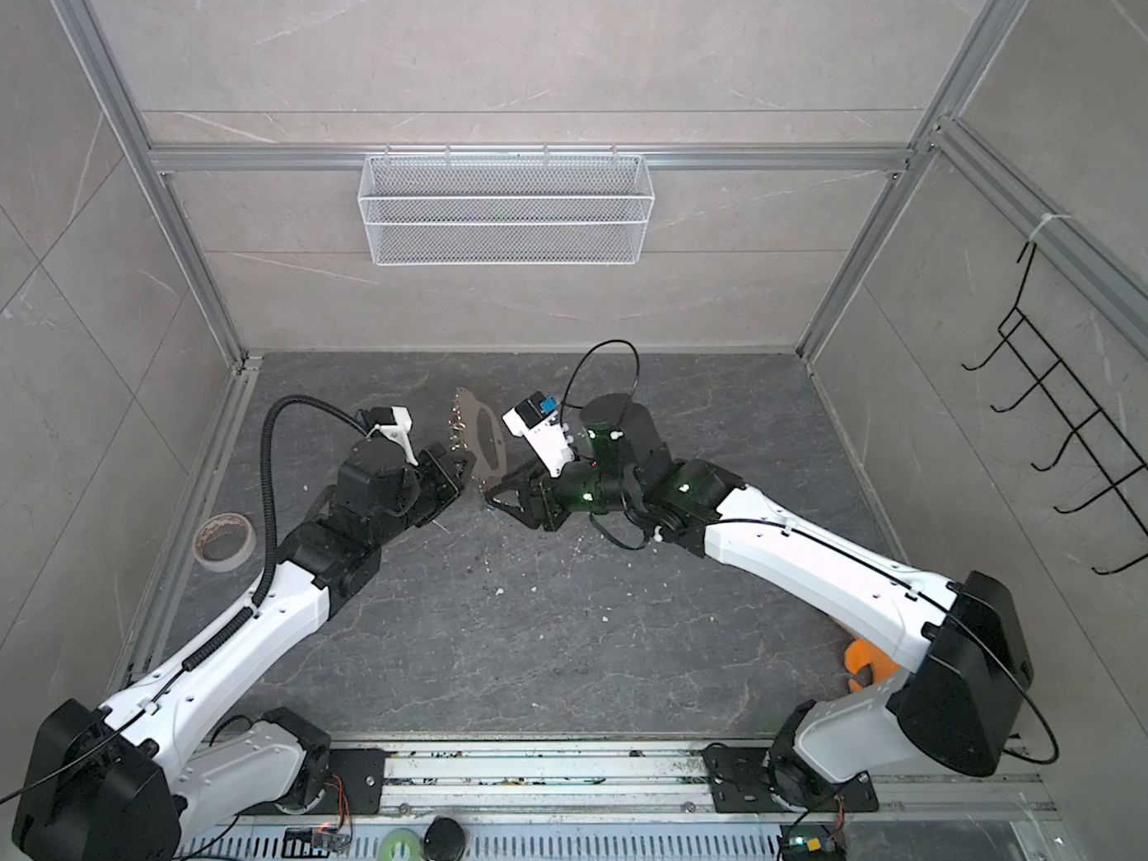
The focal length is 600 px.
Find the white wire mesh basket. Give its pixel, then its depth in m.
(567, 216), 0.897 m
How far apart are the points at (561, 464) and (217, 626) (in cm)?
37.3
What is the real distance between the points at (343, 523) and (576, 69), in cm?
69.0
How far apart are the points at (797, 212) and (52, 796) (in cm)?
118.4
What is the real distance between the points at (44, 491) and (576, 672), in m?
0.73
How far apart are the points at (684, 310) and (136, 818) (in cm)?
110.2
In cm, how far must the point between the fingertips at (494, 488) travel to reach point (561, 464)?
10.9
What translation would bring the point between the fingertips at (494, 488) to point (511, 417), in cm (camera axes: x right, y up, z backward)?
1.9, 9.1, 6.9
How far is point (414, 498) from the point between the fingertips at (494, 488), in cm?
15.0
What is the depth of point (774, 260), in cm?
110.2
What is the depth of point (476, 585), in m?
0.92
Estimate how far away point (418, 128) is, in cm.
90.9
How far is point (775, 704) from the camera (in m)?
0.82
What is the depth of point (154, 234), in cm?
99.8
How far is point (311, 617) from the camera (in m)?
0.54
